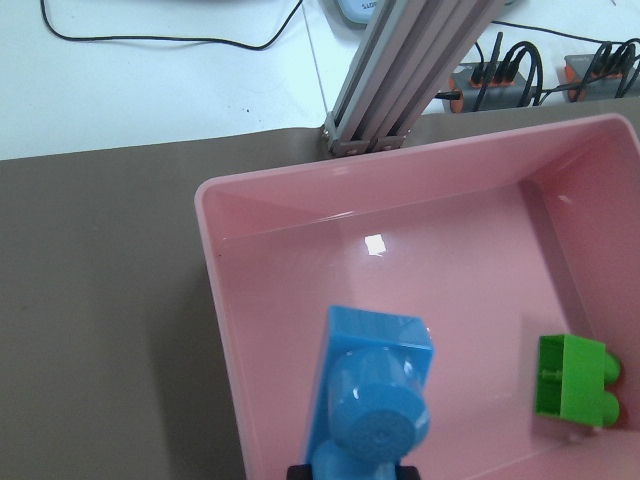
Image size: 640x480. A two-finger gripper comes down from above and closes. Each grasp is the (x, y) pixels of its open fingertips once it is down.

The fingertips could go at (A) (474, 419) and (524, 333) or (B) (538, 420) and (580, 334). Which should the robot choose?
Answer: B

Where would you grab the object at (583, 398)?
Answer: [[532, 371], [614, 392]]

